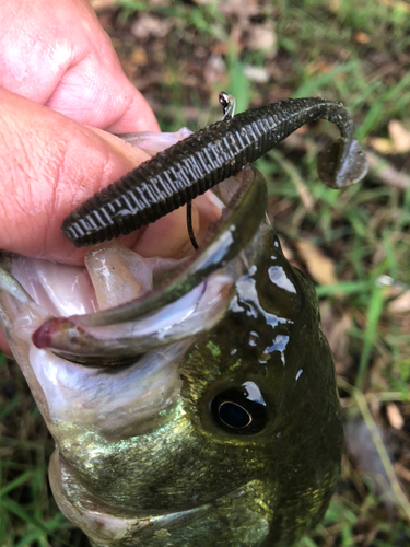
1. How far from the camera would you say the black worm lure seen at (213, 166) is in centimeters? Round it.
20
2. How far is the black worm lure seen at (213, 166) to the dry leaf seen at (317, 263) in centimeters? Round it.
28
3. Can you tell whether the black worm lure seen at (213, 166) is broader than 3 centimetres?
No
